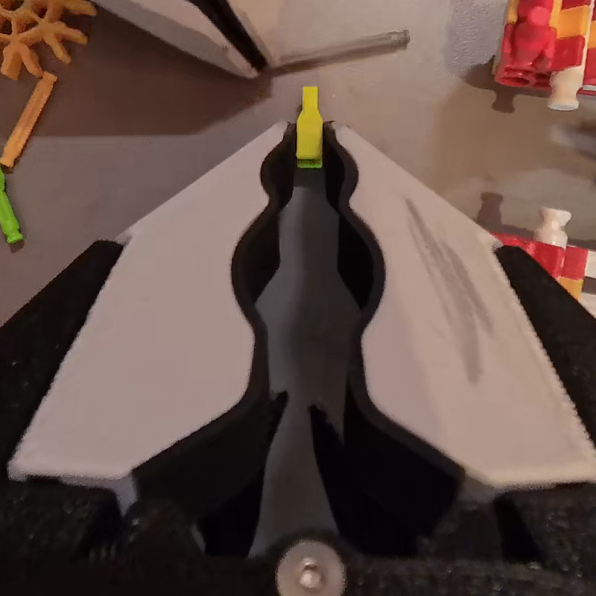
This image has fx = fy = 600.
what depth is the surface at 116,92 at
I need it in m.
0.149 m
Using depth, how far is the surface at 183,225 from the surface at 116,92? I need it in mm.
70 mm
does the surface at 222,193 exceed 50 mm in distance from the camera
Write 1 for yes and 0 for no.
1
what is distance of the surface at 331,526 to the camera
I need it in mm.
157 mm
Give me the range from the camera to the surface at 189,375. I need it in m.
0.078 m
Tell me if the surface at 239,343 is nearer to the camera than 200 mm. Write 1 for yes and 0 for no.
1
